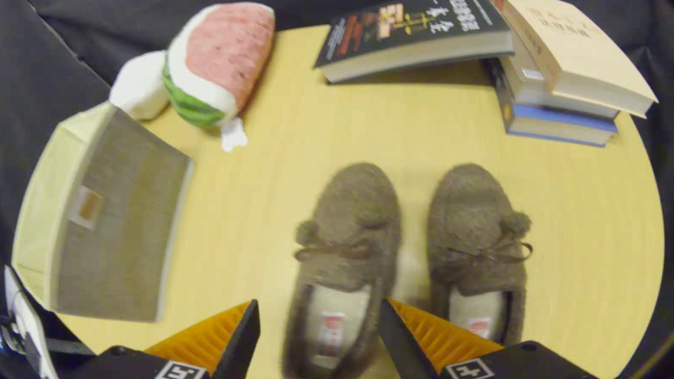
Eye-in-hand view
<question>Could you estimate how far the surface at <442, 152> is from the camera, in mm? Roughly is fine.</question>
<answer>Around 296 millimetres.</answer>
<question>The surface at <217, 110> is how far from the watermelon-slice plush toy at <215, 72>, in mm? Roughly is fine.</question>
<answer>Around 63 millimetres.</answer>
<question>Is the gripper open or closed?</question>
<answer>The gripper is open.</answer>
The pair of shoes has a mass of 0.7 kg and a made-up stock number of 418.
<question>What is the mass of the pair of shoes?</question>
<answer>0.7 kg</answer>
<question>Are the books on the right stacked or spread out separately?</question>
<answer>Stacked in a pile.</answer>
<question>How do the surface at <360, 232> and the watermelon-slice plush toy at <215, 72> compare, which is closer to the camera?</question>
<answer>The surface at <360, 232>.</answer>
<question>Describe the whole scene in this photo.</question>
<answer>A pair of brown slip-on shoes with bows sits on a light yellow round-edged table, in front of a gripper with orange fingers. Several books are at the back and right, and a watermelon-slice plush and a grey and cream fabric box are on the left. Dark fabric surrounds the table.</answer>
